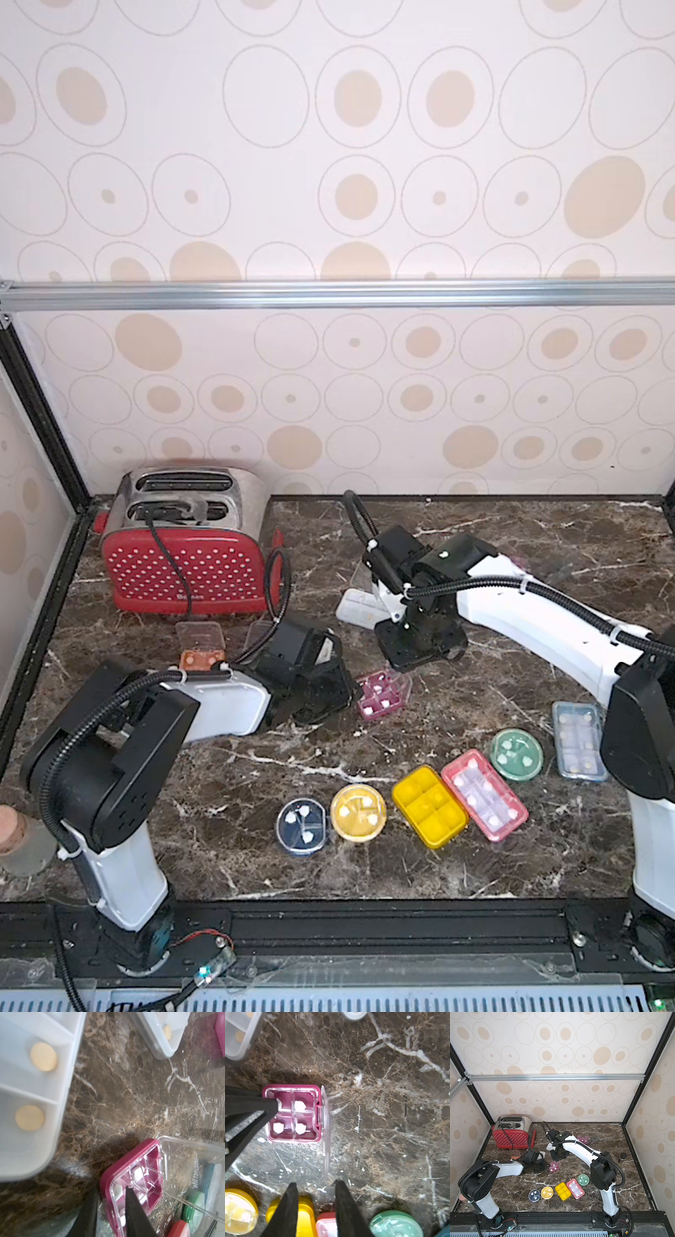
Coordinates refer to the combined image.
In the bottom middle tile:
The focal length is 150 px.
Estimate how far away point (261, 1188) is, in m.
0.229
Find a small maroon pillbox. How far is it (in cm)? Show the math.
Position in the image: (293, 1113)
Opposite edges: (266, 1127), (328, 1125)
Apparent span = sqrt((328 - 266)^2 + (1127 - 1125)^2) = 62 px
Physical span: about 7.7 cm
Depth = focal length * physical span / apparent span = 150 * 7.7 / 62 = 18.6 cm
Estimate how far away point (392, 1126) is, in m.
0.188
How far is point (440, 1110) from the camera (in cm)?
18.0
